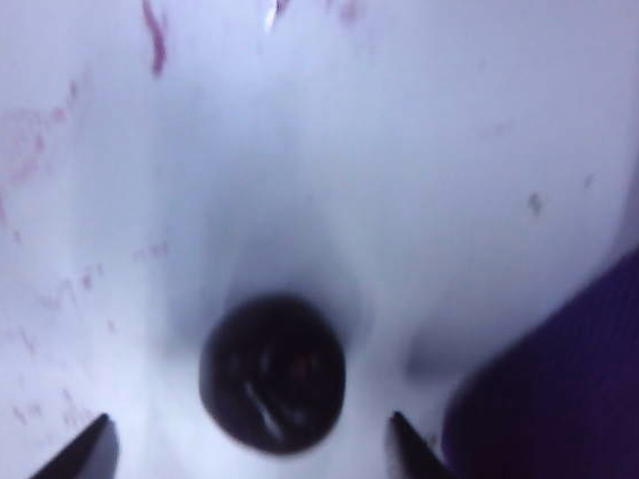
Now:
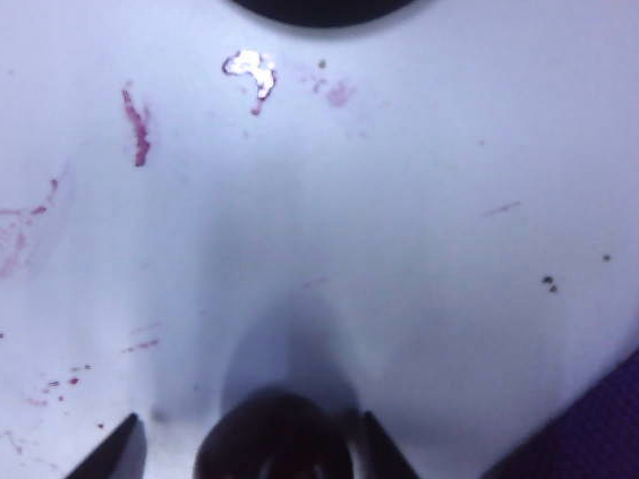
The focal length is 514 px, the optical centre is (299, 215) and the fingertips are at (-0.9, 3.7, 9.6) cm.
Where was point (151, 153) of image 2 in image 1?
[167, 62]
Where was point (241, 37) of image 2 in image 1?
out of view
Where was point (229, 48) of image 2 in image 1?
out of view
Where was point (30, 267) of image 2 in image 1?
[46, 170]
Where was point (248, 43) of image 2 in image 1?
out of view
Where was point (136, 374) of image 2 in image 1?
[146, 281]
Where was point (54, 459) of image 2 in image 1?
[65, 359]
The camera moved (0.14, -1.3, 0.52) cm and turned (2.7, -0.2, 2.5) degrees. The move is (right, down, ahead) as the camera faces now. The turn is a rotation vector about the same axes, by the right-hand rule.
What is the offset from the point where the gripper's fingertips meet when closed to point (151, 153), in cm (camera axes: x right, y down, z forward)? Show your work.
Match in image 1: (167, 62)
Lens distortion: small
With the camera's turn undone = (167, 62) rotated by (-2.7, 0.2, -2.5) degrees = (165, 94)
Disparity in y = 94 - 153 = -59 px
Pixels from centre = 94 - 215 = -121 px
Depth = (focal length × move down - pixels from centre × move ahead) / disparity = (514 × (-1.3) - (-121) × 0.52) / (-59) = (-668.2 - (-62.92)) / (-59) = -605.28 / (-59) = 10.3 cm
Right of the camera = (x - centre x) × depth / focal length = (151 - 299) × 10.3 / 514 = -3.0 cm
Down from the camera = (y - centre y) × depth / focal length = (153 - 215) × 10.3 / 514 = -1.2 cm
Offset = (right, down, depth) - fingertips = (-3.0, -1.2, 10.3) - (-0.9, 3.7, 9.6) = (-2.1, -4.9, 0.7) cm
Between the fingers? no
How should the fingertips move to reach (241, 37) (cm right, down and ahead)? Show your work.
Match in image 1: out of view, so can't triangulate
Depth by eye ≈ 10.0 cm
Right of the camera = (x - centre x) × depth / focal length = (241 - 299) × 10.0 / 514 = -1.1 cm
Down from the camera = (y - centre y) × depth / focal length = (37 - 215) × 10.0 / 514 = -3.5 cm
Offset = (right, down, depth) - fingertips = (-1.1, -3.5, 10.0) - (-0.9, 3.7, 9.6) = (-0.2, -7.2, 0.4) cm
Between the fingers? no
